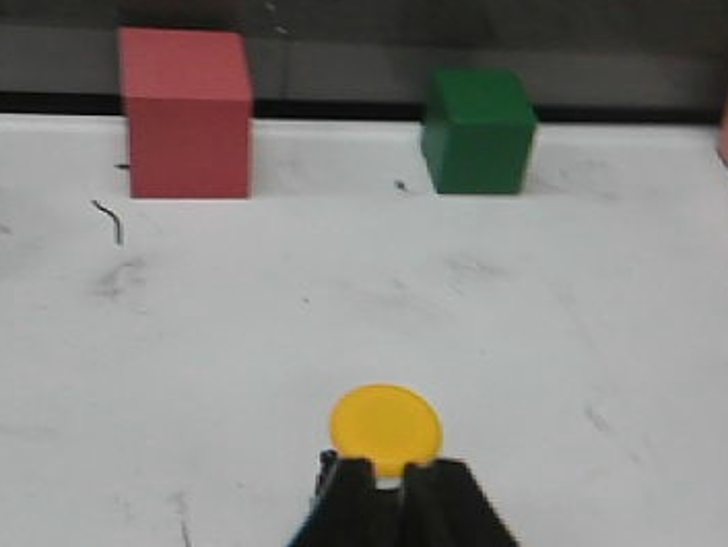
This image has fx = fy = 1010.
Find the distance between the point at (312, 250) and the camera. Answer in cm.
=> 50.8
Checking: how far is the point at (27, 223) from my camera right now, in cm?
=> 49.4
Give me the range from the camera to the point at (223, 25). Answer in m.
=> 0.540
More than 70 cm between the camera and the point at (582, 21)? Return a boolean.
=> False
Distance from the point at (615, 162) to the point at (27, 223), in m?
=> 0.331
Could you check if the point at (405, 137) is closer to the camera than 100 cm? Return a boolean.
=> True
